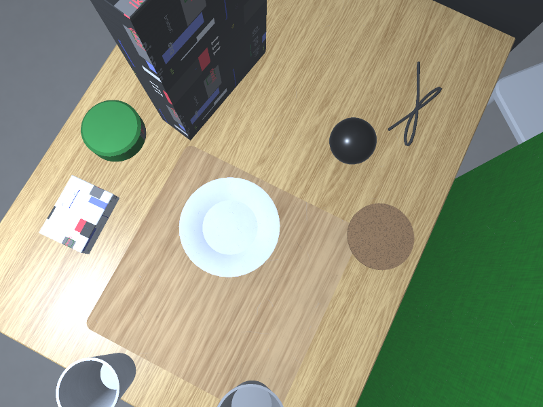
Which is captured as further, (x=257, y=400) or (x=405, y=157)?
(x=405, y=157)

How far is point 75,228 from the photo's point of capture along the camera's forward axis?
557 millimetres

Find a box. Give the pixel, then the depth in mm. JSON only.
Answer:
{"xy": [79, 215], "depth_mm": 560}

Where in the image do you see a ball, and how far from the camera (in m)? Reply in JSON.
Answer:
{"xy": [353, 140], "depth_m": 0.552}

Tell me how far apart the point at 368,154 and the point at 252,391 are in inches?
14.07

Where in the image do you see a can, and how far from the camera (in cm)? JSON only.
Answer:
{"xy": [113, 130], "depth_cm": 57.7}

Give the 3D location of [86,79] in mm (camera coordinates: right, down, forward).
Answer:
(-731, -490, 1615)

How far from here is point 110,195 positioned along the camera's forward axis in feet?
1.860

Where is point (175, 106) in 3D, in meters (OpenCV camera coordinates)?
(-0.117, -0.119, 0.498)

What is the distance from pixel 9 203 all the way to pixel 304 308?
4.578 ft

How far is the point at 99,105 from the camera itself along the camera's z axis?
0.584 metres

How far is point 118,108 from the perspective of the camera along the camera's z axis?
584 mm

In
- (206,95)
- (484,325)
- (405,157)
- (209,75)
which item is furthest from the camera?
(484,325)

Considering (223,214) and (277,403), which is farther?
(223,214)

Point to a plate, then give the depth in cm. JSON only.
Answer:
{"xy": [229, 227], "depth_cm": 58.6}

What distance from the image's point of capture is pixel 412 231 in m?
0.591

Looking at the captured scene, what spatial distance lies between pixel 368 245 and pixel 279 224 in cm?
13.1

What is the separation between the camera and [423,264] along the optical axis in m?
1.162

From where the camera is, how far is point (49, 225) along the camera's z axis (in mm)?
557

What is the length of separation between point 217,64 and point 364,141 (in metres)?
0.219

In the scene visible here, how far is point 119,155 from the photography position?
1.897ft
